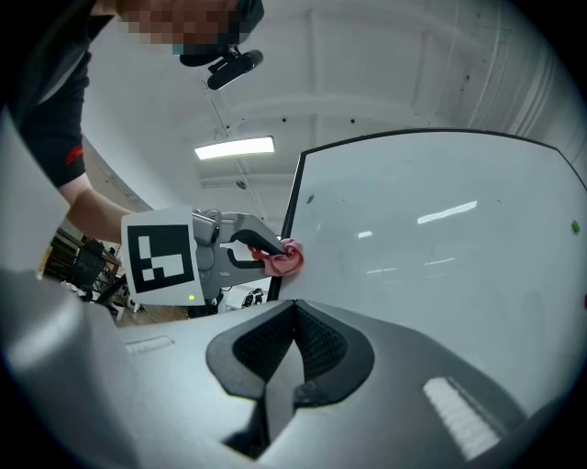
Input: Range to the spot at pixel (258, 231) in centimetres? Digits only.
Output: 18.8
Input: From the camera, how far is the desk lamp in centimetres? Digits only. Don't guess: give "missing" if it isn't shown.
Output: missing
